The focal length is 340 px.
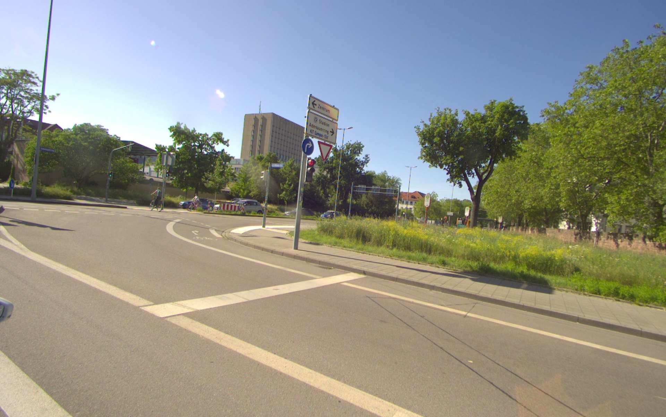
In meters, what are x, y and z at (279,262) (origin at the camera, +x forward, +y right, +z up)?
(9.90, -1.59, -1.24)

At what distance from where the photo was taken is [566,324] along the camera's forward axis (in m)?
6.87

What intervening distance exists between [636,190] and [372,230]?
88.1 feet

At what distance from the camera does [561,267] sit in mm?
11378

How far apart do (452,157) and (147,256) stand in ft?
70.7

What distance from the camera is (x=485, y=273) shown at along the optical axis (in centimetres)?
1085

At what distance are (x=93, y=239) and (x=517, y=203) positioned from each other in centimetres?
5442

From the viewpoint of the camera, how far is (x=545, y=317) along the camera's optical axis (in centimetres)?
718

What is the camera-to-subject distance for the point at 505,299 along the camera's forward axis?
7.92 metres

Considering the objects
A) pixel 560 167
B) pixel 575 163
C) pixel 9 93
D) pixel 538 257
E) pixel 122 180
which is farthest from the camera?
pixel 9 93

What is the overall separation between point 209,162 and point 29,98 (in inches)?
1087

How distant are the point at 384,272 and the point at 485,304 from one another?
9.56ft

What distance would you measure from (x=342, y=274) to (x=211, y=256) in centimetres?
371

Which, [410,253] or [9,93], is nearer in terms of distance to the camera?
[410,253]

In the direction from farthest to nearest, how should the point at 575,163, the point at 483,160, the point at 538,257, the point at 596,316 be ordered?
the point at 575,163 > the point at 483,160 > the point at 538,257 > the point at 596,316

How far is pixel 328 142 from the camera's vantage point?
1269cm

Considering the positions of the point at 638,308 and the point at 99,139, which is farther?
the point at 99,139

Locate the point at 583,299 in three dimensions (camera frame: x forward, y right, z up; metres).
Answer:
(8.97, 6.54, -2.04)

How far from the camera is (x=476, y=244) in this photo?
46.2ft

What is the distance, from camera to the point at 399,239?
1416 cm

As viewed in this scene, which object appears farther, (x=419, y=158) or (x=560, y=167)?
(x=560, y=167)

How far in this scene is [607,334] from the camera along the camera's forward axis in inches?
256

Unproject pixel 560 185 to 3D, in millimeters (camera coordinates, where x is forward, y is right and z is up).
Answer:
(34940, 23104, 3167)
